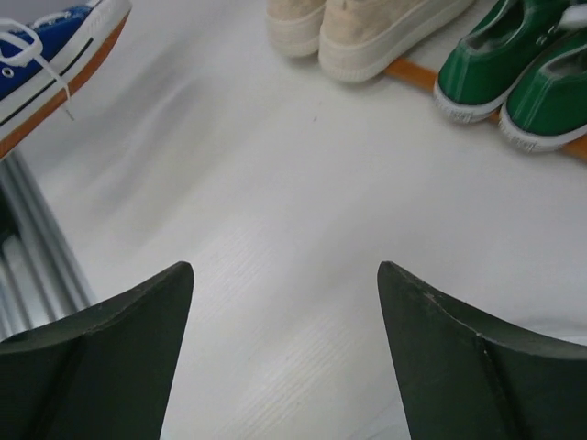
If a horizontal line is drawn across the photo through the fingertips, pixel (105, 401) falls below it.
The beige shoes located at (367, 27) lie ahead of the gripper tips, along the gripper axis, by 0.302 m.
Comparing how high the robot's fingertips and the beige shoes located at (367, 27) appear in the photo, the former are lower.
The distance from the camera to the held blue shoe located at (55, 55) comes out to 0.357 m.
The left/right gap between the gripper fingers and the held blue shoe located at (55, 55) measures 0.235 m left.
